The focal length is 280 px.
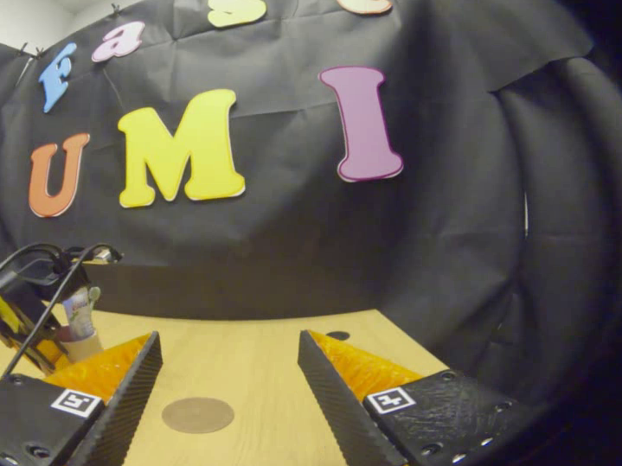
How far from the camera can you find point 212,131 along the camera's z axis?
0.61m

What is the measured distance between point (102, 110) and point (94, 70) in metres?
0.25

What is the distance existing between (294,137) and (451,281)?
0.55m

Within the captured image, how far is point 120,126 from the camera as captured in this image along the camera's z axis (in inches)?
24.07

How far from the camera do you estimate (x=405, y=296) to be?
66.7cm

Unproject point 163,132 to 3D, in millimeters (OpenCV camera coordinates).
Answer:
(-370, -299, 612)

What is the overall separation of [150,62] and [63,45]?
695 mm

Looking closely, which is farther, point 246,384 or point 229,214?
point 229,214

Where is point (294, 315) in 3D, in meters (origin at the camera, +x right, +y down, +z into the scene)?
(-0.032, 0.238, 0.685)

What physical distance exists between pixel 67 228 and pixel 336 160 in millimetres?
790

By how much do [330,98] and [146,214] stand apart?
1.843 ft

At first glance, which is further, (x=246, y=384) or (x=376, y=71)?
(x=376, y=71)

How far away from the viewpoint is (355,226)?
2.079 ft

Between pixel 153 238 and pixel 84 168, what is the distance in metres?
0.36

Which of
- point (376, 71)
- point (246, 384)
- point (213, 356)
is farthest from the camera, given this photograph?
point (376, 71)

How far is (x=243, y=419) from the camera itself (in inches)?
11.14

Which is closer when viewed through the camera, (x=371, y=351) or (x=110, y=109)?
(x=371, y=351)

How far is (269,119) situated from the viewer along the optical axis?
0.60 m

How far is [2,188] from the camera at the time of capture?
1.832ft

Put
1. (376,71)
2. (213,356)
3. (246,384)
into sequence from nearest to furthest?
1. (246,384)
2. (213,356)
3. (376,71)

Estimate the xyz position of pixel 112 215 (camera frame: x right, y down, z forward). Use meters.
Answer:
(-0.524, -0.046, 0.613)

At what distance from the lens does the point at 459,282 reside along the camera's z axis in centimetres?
62.7

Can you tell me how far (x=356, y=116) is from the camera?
1.893 ft
